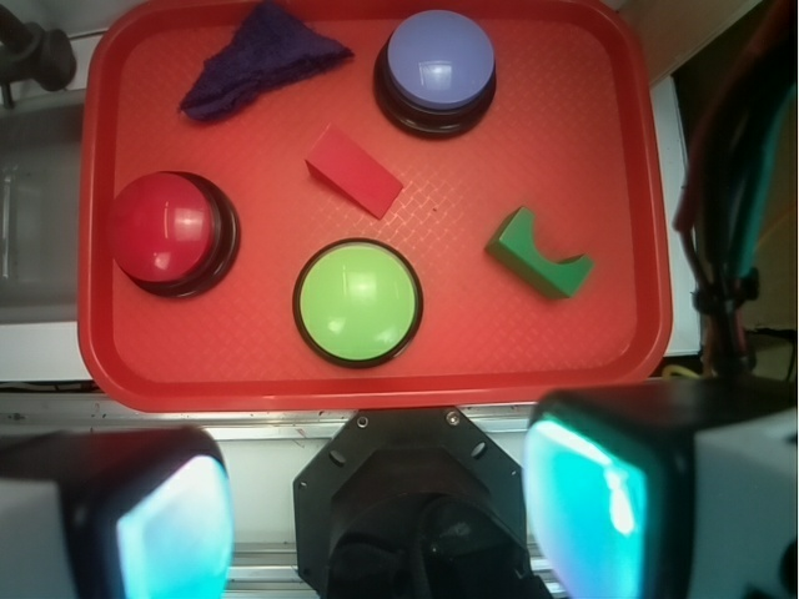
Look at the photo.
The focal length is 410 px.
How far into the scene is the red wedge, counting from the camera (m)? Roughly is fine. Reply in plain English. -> From the lens, the red wedge is about 0.27 meters away.
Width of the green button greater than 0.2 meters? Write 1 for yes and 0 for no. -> 0
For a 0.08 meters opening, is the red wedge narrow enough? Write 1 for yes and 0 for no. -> 1
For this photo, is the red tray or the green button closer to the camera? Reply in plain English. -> Looking at the red tray and the green button, what sits nearer the lens is the green button.
